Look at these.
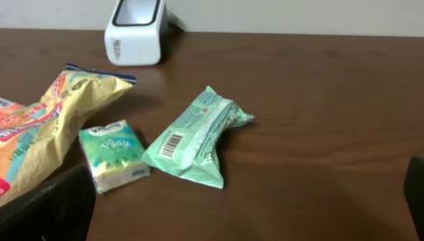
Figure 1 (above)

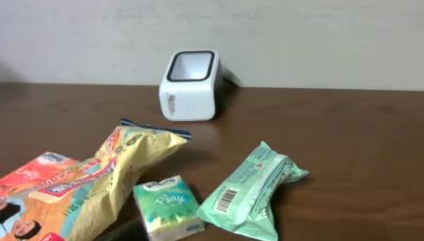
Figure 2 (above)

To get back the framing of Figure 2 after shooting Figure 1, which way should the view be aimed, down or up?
Up.

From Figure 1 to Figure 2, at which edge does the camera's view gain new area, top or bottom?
Top.

